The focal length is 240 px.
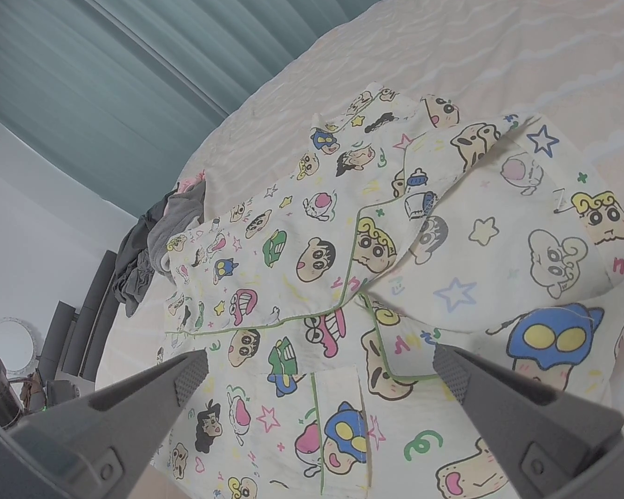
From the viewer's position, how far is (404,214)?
0.194m

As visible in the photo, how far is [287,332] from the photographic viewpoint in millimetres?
214

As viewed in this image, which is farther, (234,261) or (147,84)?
(147,84)

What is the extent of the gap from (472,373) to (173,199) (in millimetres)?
707

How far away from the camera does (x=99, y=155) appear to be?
1.563 m

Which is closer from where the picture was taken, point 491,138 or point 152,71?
point 491,138

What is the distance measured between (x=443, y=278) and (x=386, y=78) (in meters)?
0.351

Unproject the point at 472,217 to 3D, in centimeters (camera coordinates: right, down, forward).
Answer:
(12.1, -2.3, 16.0)

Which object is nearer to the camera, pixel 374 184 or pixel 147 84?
pixel 374 184

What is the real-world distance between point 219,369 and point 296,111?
1.769 ft

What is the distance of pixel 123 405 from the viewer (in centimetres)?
4.5

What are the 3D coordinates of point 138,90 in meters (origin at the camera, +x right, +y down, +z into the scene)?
(-1.189, -1.052, 1.203)

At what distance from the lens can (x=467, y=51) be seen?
0.235m

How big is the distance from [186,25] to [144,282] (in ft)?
4.614

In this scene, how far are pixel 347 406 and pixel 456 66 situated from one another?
1.319 feet

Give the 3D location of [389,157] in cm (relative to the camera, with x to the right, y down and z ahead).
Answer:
(8.0, -9.4, 23.0)

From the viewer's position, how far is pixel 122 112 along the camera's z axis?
1312 millimetres

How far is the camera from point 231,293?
1.017ft

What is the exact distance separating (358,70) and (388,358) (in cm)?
52.5

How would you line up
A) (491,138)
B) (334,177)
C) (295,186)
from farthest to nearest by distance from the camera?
(295,186) → (334,177) → (491,138)

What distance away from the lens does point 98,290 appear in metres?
1.729

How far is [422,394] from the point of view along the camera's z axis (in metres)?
0.118

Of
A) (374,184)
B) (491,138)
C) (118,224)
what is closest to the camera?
(491,138)
